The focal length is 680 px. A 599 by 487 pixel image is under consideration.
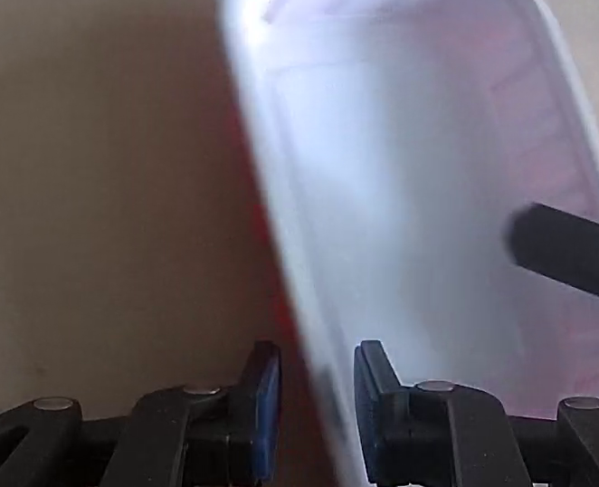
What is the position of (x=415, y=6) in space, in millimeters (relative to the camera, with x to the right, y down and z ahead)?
(34, -68, 186)

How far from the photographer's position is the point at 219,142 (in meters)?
0.199

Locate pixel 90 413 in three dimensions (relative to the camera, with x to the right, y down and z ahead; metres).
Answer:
(-0.054, 0.044, 0.166)

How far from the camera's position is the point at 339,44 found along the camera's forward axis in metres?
0.185

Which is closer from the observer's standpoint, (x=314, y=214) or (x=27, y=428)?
(x=27, y=428)

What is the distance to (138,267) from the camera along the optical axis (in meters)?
0.183

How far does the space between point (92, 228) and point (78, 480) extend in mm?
104

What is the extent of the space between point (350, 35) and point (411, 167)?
0.042 meters

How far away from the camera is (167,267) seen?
18.5cm

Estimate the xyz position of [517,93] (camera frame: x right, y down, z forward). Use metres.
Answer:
(0.065, -0.044, 0.191)

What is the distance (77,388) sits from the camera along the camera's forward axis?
16.7cm

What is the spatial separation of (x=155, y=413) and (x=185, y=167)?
0.111 metres

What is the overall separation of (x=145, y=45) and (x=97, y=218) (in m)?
0.057

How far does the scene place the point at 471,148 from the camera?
189mm

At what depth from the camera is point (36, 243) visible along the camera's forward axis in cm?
17.4

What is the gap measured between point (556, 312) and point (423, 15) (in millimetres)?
94

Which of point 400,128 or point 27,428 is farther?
point 400,128

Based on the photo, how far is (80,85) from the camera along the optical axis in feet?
0.618

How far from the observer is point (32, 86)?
18.3cm

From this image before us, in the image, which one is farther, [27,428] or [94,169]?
[94,169]

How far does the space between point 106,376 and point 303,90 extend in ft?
0.303
